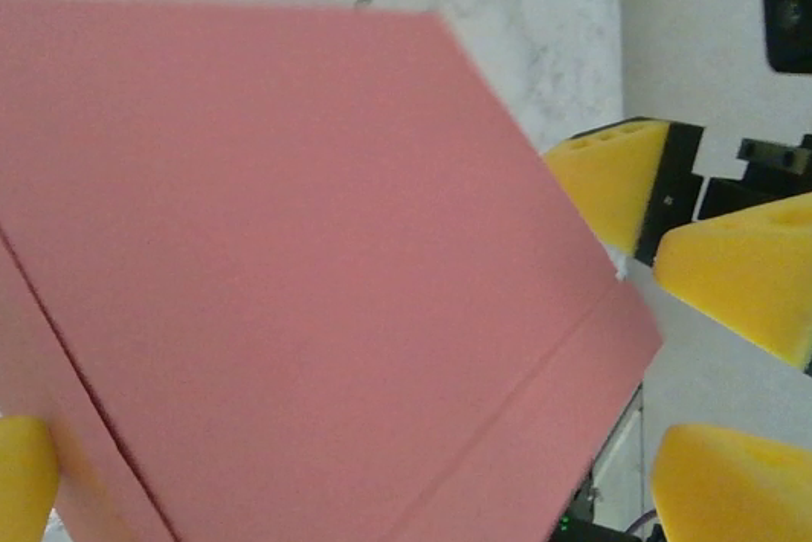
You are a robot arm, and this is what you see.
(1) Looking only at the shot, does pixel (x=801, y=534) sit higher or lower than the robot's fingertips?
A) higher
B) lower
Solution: B
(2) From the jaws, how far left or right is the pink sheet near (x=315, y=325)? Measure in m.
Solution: Left: 0.008 m.
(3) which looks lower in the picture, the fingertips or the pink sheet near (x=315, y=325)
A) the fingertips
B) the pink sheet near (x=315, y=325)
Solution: A
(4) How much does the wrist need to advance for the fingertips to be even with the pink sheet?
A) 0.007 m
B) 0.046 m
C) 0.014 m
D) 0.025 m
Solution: D
